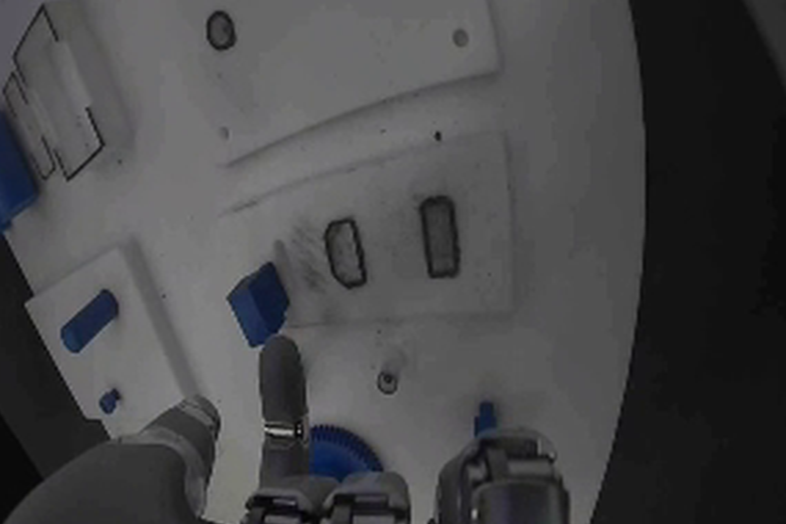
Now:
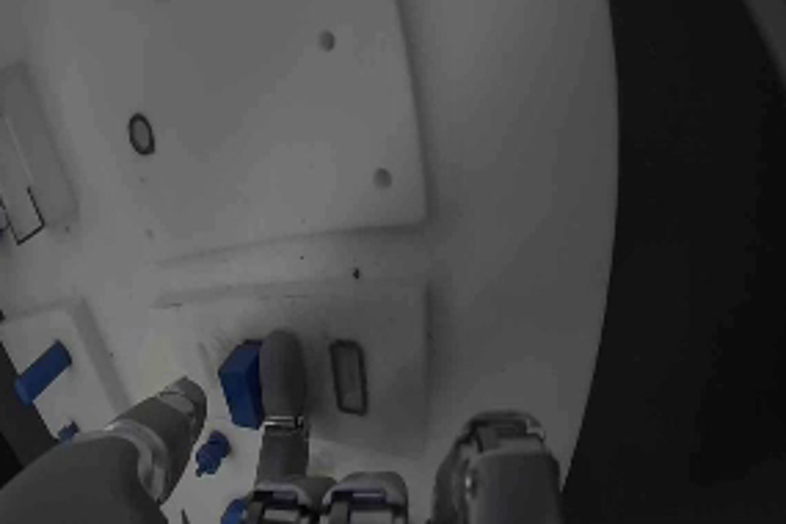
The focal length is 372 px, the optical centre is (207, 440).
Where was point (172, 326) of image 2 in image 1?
[245, 230]
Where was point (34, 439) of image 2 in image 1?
[59, 438]
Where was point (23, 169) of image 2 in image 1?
[81, 91]
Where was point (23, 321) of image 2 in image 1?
[60, 284]
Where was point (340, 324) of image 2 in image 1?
[429, 181]
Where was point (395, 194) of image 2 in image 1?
[472, 50]
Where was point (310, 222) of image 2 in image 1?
[397, 84]
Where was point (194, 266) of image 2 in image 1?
[269, 163]
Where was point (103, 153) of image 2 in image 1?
[168, 67]
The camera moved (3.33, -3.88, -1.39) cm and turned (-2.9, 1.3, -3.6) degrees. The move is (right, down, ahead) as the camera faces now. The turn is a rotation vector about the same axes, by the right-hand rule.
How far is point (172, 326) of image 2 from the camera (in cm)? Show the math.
Match in image 1: (245, 230)
Lens distortion: too large to triangulate
Depth ≈ 16.1 cm
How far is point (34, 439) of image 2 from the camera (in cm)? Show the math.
Match in image 1: (59, 438)
Lens distortion: too large to triangulate
Depth ≈ 49.3 cm
